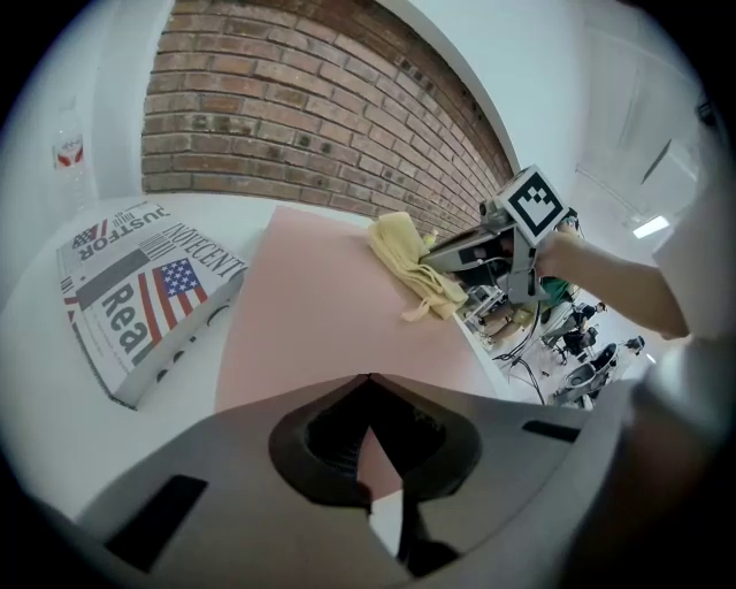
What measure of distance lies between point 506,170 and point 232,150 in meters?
1.65

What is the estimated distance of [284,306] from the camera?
0.13m

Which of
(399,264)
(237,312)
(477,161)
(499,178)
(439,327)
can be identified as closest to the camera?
(237,312)

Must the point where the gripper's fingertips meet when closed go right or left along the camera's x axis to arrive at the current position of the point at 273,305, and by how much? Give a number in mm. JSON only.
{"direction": "left", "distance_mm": 81}

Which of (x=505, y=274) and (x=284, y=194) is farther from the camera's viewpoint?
(x=284, y=194)

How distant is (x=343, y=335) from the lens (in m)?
0.13

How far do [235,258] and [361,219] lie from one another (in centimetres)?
42.1

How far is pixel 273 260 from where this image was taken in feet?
0.49

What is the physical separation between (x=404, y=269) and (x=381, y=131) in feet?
2.05

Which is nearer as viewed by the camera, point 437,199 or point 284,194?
point 284,194

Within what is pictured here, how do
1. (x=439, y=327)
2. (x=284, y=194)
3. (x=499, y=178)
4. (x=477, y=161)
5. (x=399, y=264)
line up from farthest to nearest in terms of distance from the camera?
(x=499, y=178)
(x=477, y=161)
(x=284, y=194)
(x=399, y=264)
(x=439, y=327)

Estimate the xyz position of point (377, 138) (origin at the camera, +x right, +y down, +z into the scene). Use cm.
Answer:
(4.4, -55.8, 52.2)

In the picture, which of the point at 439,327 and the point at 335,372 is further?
the point at 439,327

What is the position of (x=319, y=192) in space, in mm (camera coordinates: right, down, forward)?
(-175, -363, 589)

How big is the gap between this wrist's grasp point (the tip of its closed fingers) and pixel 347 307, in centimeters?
6.0

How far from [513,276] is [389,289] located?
16.1 cm

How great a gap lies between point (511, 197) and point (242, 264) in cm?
28.3

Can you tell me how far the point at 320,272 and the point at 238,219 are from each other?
23.8 centimetres

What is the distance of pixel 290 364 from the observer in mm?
110

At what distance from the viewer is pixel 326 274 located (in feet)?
0.53

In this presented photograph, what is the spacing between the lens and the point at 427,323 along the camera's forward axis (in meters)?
0.18

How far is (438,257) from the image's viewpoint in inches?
8.32

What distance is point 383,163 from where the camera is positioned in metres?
0.61

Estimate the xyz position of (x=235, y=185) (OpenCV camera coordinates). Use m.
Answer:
(-0.413, -0.329, 0.423)

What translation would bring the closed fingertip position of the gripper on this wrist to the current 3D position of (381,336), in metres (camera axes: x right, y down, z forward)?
(0.005, -0.013, 0.035)

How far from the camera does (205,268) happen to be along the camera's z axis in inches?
5.16
